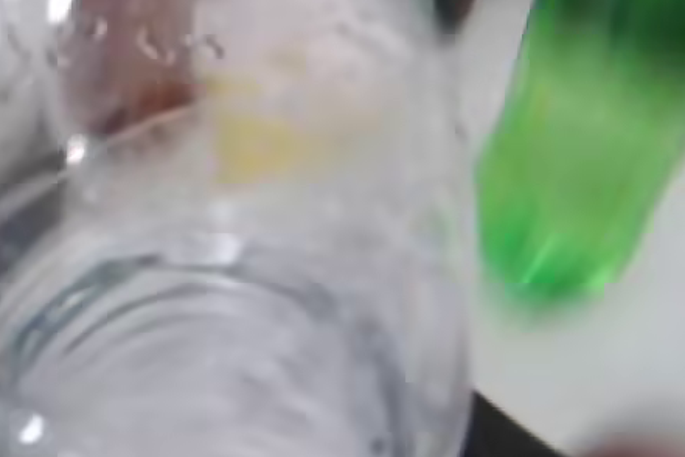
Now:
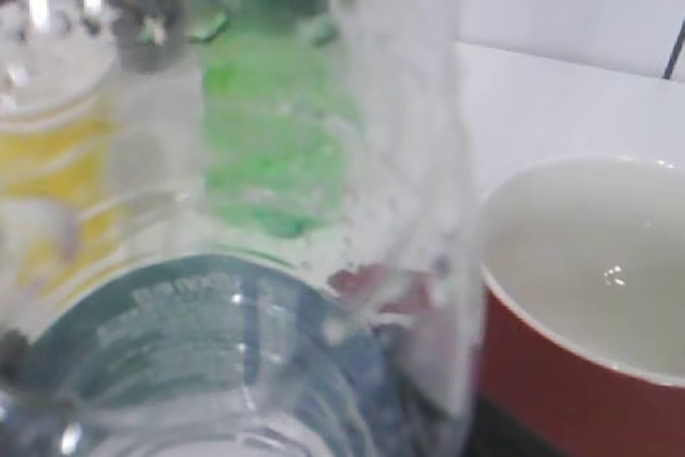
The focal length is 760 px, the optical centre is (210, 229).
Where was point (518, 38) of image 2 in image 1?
out of view
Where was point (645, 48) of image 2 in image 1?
out of view
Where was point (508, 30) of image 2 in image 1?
out of view
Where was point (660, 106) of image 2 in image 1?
out of view
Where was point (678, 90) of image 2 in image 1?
out of view
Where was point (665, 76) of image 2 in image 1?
out of view
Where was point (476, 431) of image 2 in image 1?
on the gripper
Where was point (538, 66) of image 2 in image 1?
out of view
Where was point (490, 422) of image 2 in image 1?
on the gripper
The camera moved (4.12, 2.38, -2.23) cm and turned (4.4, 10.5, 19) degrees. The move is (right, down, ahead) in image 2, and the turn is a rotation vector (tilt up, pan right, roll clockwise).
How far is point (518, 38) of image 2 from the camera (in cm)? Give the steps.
Same point in image 1: out of view, so can't triangulate
Depth ≈ 39.6 cm
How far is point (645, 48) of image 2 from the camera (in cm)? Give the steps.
Same point in image 1: out of view, so can't triangulate
Depth ≈ 36.7 cm
